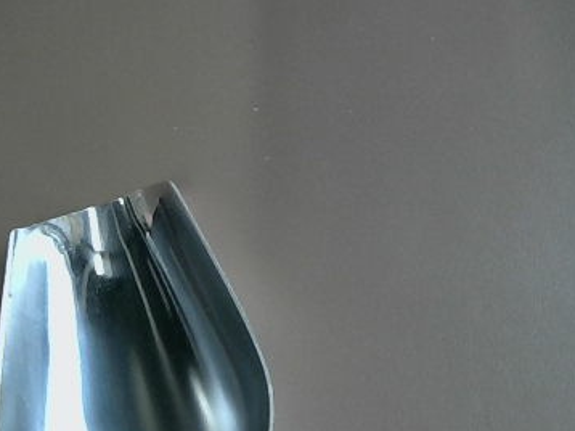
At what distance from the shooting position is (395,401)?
274 millimetres

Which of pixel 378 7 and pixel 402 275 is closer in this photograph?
pixel 402 275

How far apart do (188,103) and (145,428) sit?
0.138 metres

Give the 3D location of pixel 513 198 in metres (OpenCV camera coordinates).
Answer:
(0.087, -0.007, 0.296)

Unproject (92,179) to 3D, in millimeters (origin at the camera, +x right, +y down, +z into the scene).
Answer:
(-84, -16, 313)

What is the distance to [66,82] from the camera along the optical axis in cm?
33.0

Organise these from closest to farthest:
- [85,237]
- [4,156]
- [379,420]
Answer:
[379,420] < [85,237] < [4,156]

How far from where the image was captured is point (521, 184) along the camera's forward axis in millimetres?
297

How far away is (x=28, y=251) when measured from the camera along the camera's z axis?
0.936 ft

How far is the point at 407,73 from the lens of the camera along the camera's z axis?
317mm

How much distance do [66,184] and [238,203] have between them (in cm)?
7.6

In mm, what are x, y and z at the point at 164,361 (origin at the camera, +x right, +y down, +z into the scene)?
(-45, 53, 269)

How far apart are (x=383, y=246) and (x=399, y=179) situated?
29 millimetres

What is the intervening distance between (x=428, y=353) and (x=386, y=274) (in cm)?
3.3

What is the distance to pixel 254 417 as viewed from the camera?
0.246 meters

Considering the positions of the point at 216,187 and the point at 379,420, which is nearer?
the point at 379,420

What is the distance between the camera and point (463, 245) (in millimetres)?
291

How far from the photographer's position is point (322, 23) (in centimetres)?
32.9

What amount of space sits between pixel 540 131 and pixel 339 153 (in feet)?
0.259

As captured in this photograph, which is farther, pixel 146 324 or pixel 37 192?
pixel 37 192

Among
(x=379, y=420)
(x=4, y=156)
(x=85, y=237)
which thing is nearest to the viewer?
(x=379, y=420)

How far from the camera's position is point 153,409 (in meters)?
0.263

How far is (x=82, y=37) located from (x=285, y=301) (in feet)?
0.512
